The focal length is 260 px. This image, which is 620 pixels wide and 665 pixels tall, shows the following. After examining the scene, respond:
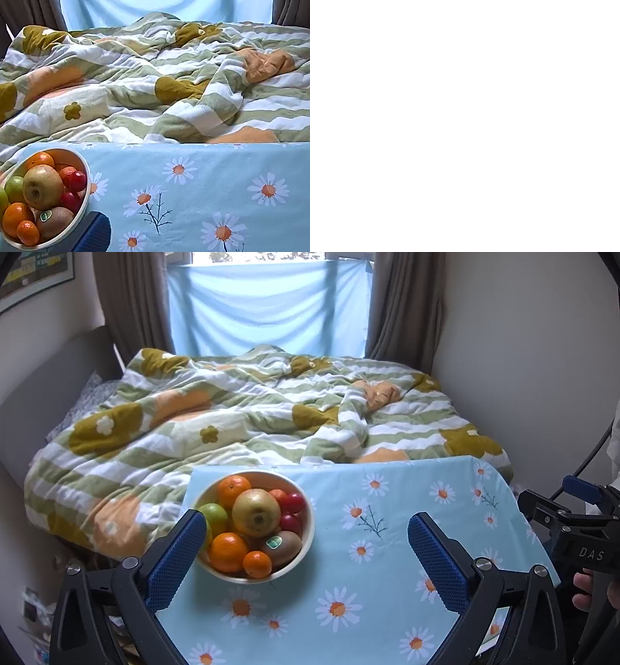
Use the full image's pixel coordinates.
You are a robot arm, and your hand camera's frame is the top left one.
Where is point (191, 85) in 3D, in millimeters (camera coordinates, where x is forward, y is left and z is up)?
(891, -124, 139)

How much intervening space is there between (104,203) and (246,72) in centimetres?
65.7

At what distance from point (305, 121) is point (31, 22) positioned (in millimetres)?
1583

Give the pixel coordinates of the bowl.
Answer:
(81, 213)

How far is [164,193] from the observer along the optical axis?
394 millimetres

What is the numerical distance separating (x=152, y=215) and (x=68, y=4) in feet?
5.168

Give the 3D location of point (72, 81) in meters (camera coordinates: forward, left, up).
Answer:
(1.003, 0.335, 0.175)

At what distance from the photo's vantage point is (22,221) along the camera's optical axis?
340 mm

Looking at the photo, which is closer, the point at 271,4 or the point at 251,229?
the point at 251,229

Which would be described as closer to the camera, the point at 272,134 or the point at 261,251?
the point at 261,251

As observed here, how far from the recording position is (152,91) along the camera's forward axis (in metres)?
0.846

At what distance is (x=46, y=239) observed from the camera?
0.344m

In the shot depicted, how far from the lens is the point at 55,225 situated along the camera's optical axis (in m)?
0.346

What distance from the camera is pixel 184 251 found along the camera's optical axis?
32.0cm

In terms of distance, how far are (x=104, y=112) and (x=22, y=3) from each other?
1078mm

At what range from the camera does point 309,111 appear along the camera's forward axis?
0.678 meters

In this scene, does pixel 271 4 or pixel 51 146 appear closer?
pixel 51 146

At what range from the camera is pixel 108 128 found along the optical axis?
0.794m
